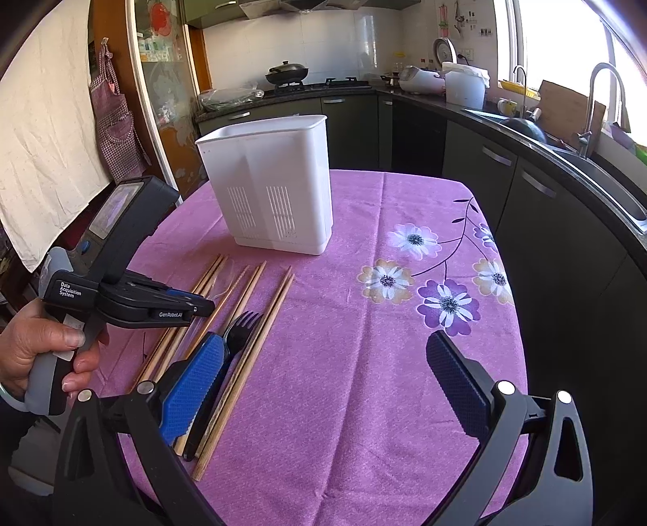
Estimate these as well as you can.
closer one? the spot at pixel (160, 242) / the spot at pixel (239, 422)
Use a full sentence.

Looking at the spot at pixel (160, 242) and the spot at pixel (239, 422), what sits nearer the lens is the spot at pixel (239, 422).

closer one? the spot at pixel (311, 346) / the spot at pixel (185, 251)
Use a full sentence.

Looking at the spot at pixel (311, 346) and the spot at pixel (185, 251), what sits nearer the lens is the spot at pixel (311, 346).

closer one? the spot at pixel (341, 178) / the spot at pixel (341, 210)
Use a full sentence.

Looking at the spot at pixel (341, 178) and the spot at pixel (341, 210), what sits nearer the lens is the spot at pixel (341, 210).

How far does the camera sit from the spot at pixel (395, 203)? Use a full sentence.

The camera is separated from the spot at pixel (395, 203) by 14.9 inches.

What's the as-the-crow-flies distance from the spot at pixel (160, 242) to the spot at pixel (311, 346)? Use a full sentence.

The estimated distance from the spot at pixel (311, 346) to the spot at pixel (160, 242) is 13.5 inches.

